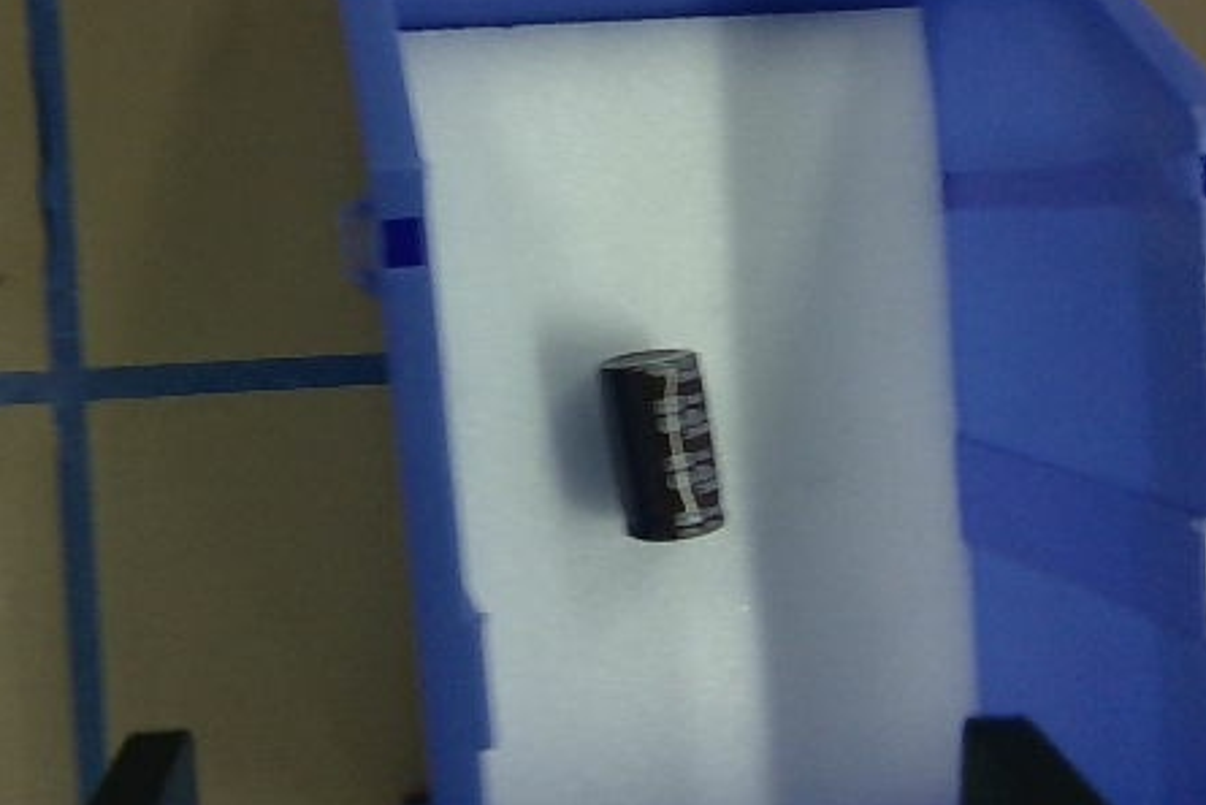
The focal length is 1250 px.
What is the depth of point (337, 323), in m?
0.384
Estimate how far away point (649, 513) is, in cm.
37.8
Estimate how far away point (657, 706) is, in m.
0.398
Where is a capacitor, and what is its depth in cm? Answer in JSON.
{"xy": [651, 388], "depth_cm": 37.3}
